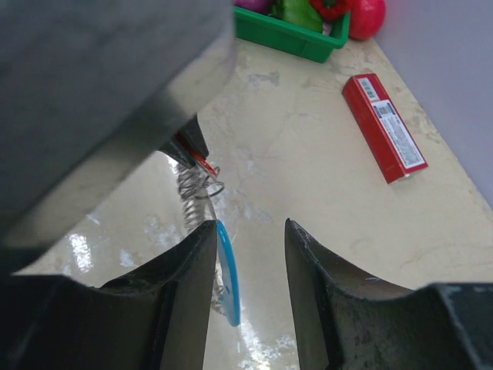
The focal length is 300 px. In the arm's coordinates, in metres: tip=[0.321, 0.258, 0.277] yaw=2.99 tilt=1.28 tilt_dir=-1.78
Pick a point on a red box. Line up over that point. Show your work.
Red box: at (399, 158)
Going straight down, the gripper lands at: (215, 282)
Gap right in the picture ≈ 0.267 m
Gap up in the picture ≈ 0.181 m
Picture right, in the arm's axes = (cos(yaw), sin(yaw)) = (cos(2.99), sin(2.99)) = (-0.989, 0.151)
Picture up, in the arm's axes = (-sin(yaw), cos(yaw)) = (-0.151, -0.989)
Move = gap right × picture right + gap up × picture up = 0.267 × (-0.989, 0.151) + 0.181 × (-0.151, -0.989) = (-0.291, -0.139) m
New position = tip + move = (0.321, 0.258) + (-0.291, -0.139) = (0.030, 0.119) m
Distance to move = √((-0.291)² + (-0.139)²) = 0.322 m
Lined up to begin with (within 0.02 m)? 0.322 ≥ 0.02, so no
